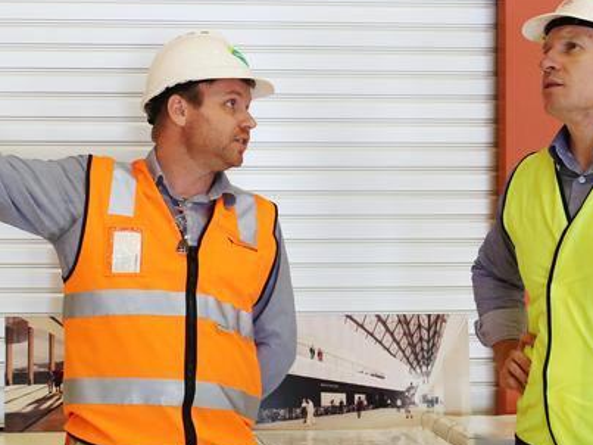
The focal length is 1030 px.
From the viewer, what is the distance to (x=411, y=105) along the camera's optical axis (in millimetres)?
3792

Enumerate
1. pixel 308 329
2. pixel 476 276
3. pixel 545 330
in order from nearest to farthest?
pixel 545 330 → pixel 476 276 → pixel 308 329

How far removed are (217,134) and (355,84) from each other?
1320mm

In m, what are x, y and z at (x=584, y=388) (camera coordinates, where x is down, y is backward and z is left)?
(0.36, -2.23, -0.62)

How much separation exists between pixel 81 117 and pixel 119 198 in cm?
131

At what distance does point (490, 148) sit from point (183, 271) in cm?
174

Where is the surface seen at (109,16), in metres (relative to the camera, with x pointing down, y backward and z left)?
(-0.74, -3.73, 0.68)

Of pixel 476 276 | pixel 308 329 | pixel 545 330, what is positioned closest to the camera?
pixel 545 330

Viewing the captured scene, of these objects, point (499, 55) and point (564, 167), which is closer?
point (564, 167)

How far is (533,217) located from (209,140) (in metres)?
0.81

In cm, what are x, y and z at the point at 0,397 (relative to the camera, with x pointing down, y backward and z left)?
(63, -372, 106)

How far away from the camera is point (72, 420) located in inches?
97.3

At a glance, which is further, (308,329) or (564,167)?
(308,329)

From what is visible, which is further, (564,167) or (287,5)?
(287,5)

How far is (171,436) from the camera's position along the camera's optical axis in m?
2.39

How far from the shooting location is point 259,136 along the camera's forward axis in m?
3.79

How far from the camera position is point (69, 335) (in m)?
2.51

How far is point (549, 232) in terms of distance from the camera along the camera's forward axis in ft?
7.66

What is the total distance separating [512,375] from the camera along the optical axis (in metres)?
2.44

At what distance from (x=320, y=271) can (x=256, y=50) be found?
84cm

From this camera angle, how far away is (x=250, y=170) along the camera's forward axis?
149 inches

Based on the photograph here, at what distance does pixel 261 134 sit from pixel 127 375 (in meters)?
1.56

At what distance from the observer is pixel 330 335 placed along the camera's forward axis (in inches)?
147
